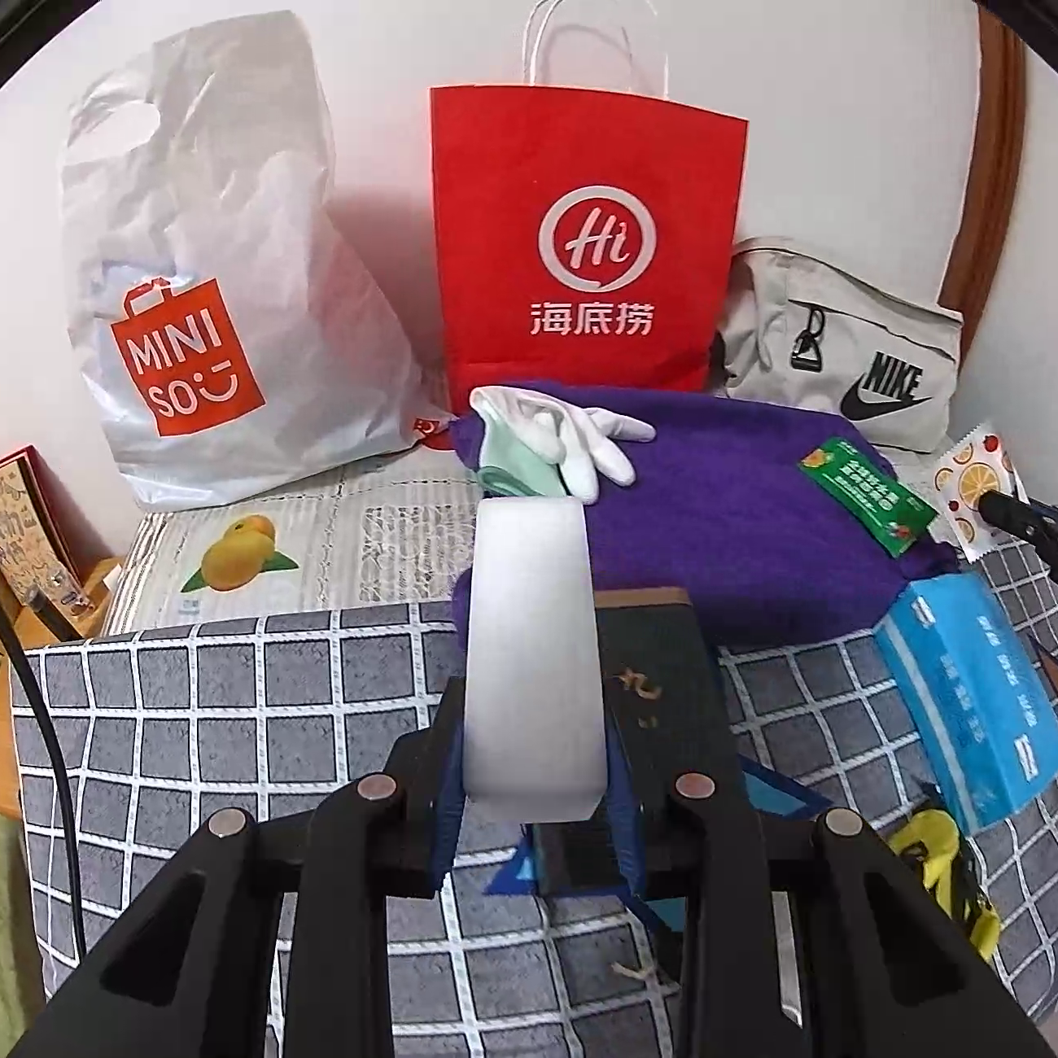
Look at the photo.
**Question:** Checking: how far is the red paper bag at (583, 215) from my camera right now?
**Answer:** Around 28.4 centimeters.

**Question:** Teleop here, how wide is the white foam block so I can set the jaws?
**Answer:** Roughly 2.9 centimeters.

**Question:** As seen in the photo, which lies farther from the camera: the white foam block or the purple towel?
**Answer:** the purple towel

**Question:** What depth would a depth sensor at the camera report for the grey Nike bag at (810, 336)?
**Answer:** Close to 36.9 centimeters.

